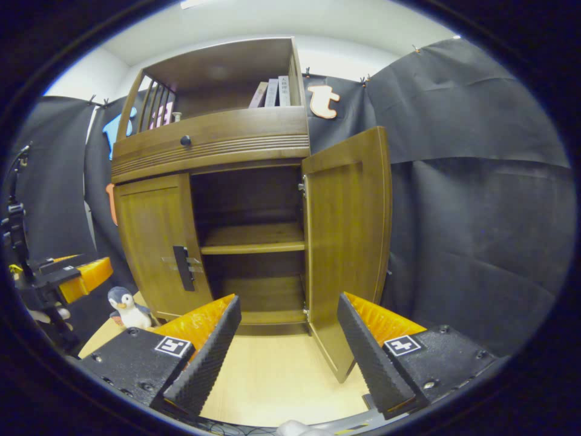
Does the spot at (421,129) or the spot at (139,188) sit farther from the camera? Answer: the spot at (421,129)
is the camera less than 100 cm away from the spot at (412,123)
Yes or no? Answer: yes
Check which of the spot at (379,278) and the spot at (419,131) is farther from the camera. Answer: the spot at (419,131)
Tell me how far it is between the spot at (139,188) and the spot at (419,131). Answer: 103.7 cm
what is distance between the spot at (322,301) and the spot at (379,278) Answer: 22.3 cm
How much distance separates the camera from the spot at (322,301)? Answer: 34.8 cm
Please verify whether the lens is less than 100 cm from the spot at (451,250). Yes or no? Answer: yes
